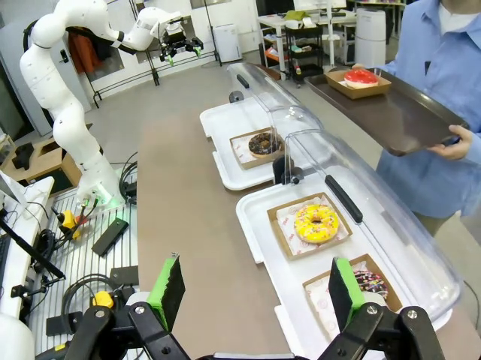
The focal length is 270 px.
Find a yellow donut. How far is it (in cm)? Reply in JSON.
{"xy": [316, 224], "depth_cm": 54.0}
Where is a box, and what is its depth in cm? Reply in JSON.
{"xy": [311, 247], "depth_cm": 53.5}
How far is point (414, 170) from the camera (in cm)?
57.6
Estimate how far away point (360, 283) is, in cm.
43.0
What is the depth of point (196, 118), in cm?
101.2
